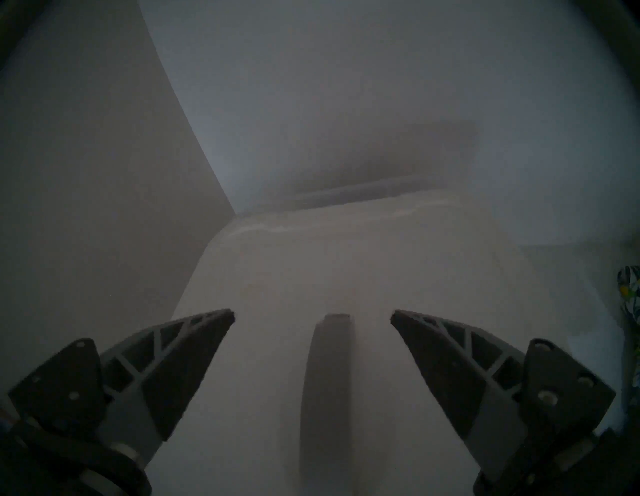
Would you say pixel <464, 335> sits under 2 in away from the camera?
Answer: no
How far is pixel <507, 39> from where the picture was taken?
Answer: around 9.1 in
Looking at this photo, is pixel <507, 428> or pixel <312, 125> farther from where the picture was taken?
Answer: pixel <312, 125>
